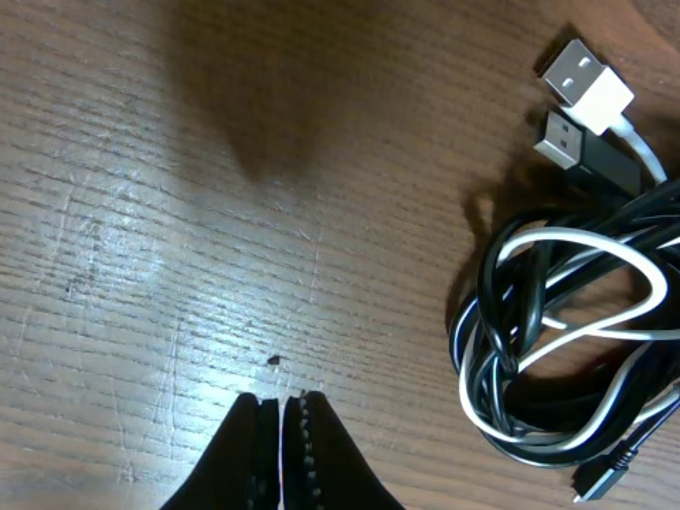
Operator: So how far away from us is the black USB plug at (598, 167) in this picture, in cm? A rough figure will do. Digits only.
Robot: 13
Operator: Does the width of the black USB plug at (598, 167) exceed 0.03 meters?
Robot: nope
